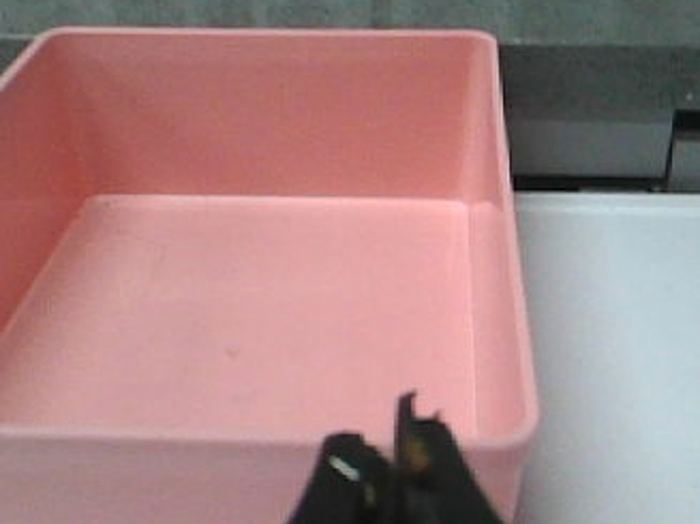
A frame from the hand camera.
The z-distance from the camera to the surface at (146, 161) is 59.3 centimeters.
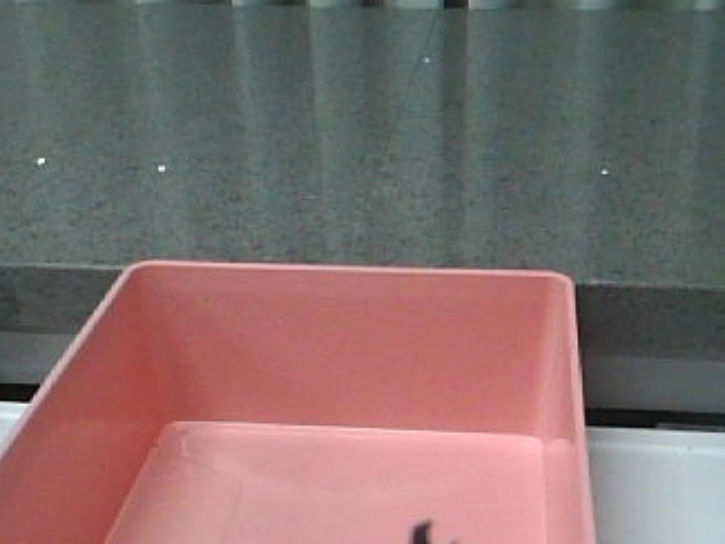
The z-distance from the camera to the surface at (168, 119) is 84.0 centimeters.
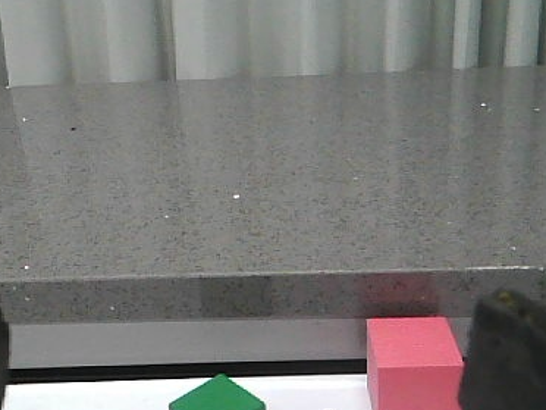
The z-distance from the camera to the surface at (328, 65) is 116.2 centimeters.
